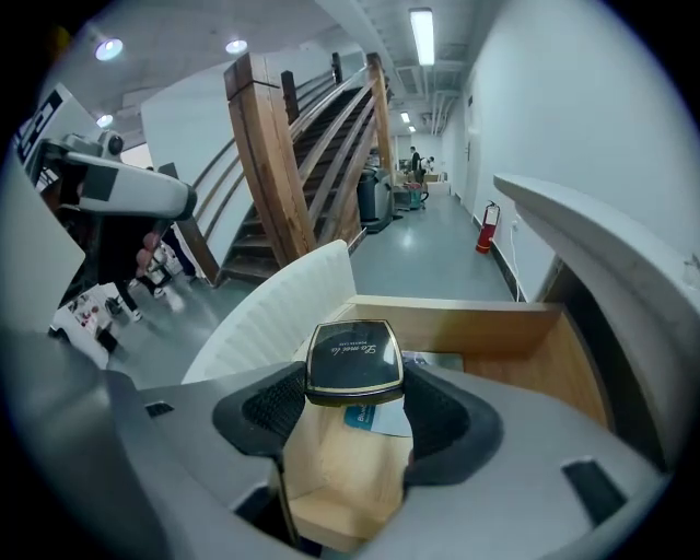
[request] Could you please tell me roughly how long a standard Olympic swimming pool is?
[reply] A standard Olympic swimming pool is 50 metres long.
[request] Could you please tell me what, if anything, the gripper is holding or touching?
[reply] It is holding a dark, glossy case-like object with a gold border and light lettering on top.
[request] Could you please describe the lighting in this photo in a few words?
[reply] Bright indoor ceiling lighting, cool tint
[request] What's the camera depth reading for the blue-and-white packet at (x=377, y=421) (m)? Reply in plain English.
[reply] Roughly 0.17 m.
[request] Estimate the distance between the camera and the spot at (x=352, y=357). Use m. Reply in plain English.
[reply] Approximately 0.10 m.
[request] Tell me how far it is between the blue-and-white packet at (x=377, y=421) and the spot at (x=352, y=357). Use m. Reply in plain English.
[reply] About 0.15 m, straight-line.
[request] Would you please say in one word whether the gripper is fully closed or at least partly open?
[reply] Open
[request] Is the spot at (x=337, y=214) farther from the camera than the spot at (x=314, y=317)?
[reply] Yes.
